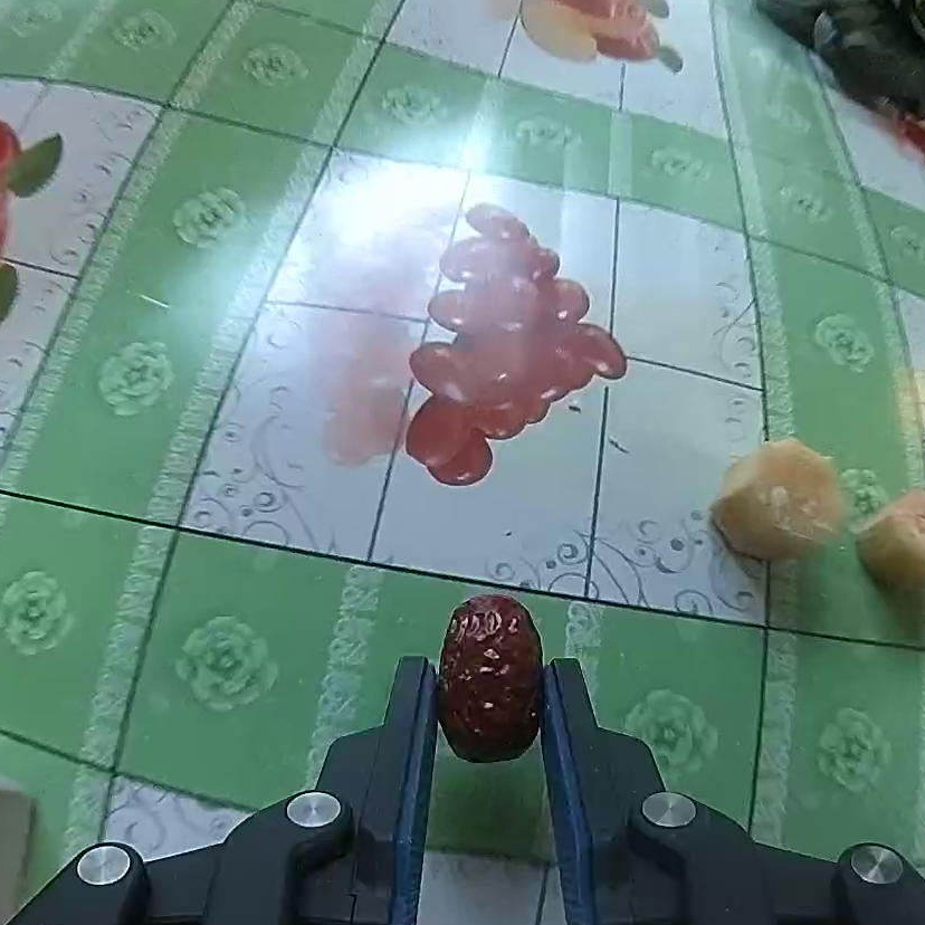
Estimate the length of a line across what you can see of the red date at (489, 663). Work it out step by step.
True size ≈ 3.1 cm
Edges: (489, 593), (489, 764)
Size in pixels = 764 − 593 = 171 px
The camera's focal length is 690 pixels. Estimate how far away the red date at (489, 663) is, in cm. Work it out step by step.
Depth = focal length × true size / size in pixels = 690 × 3.1 / 171 = 12.5 cm
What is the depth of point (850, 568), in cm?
16.6
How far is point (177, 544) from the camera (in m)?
0.15
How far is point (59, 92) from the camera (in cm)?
16.7
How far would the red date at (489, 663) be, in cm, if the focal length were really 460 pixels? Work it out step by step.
Depth = focal length × true size / size in pixels = 460 × 3.1 / 171 = 8.3 cm
